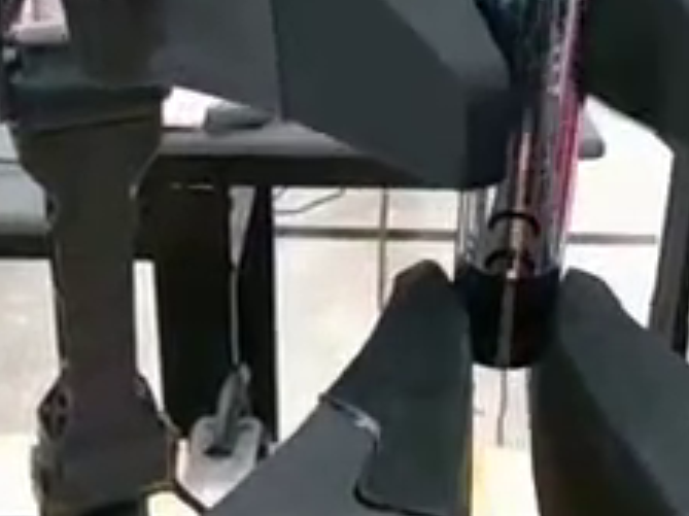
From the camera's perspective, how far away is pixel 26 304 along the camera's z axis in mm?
2514

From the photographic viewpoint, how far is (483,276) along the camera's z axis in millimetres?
97

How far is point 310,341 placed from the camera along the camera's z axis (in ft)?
7.524

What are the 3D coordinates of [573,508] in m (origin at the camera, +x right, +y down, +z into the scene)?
(0.019, 0.020, 0.082)

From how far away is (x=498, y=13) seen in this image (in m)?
0.085

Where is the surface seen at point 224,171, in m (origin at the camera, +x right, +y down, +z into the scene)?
(-0.100, -0.075, 0.853)

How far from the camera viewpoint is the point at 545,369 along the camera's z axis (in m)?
0.088

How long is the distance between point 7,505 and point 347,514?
0.797 metres

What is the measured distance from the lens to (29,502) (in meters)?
0.802

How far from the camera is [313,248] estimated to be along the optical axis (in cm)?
266.9

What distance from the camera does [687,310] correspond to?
4.122 feet

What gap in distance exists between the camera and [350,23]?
0.316 ft

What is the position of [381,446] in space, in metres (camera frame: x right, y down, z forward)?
(0.003, 0.012, 0.068)
